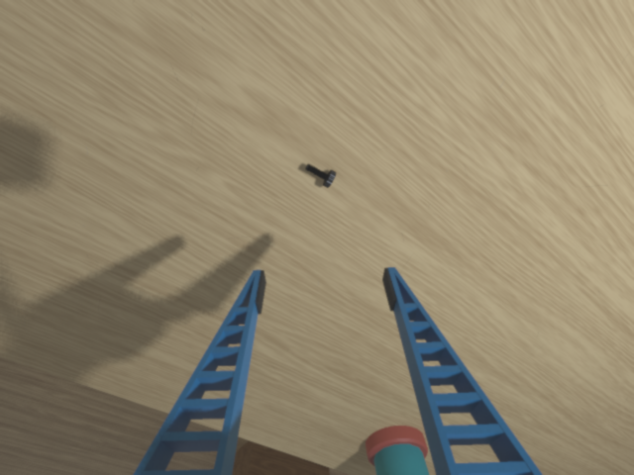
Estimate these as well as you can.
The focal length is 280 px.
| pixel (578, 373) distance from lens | 37 cm |
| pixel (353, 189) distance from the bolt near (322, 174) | 3 cm |
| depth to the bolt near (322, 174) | 22 cm |
